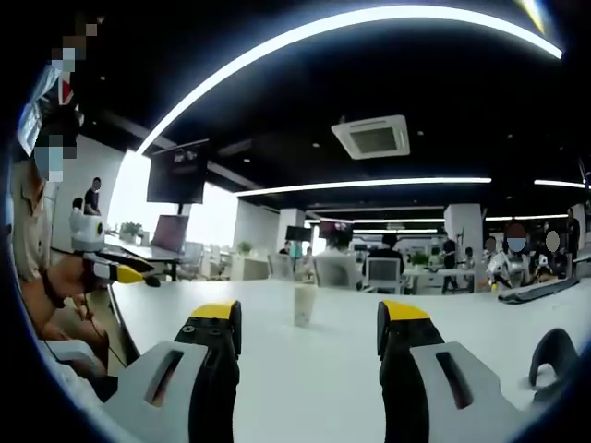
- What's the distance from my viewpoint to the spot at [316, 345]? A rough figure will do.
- Measured from the camera, the spot at [316, 345] is 41 cm away.
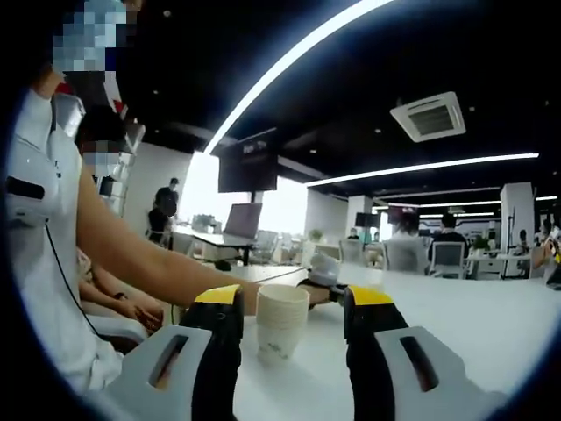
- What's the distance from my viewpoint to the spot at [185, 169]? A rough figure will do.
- Measured from the camera, the spot at [185, 169] is 461 cm away.
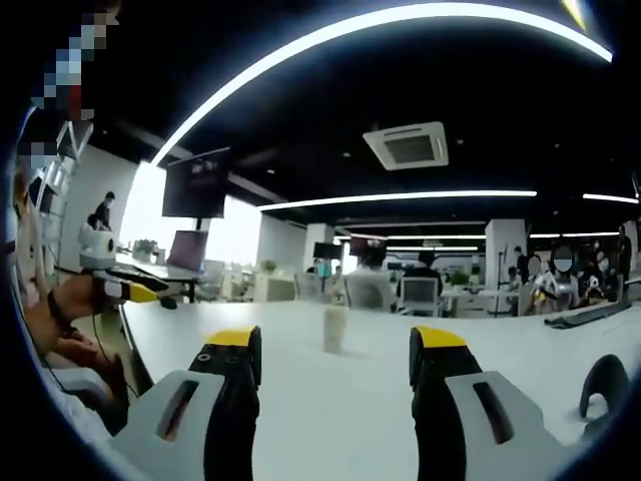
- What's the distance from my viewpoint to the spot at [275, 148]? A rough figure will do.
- Measured from the camera, the spot at [275, 148] is 329 cm away.
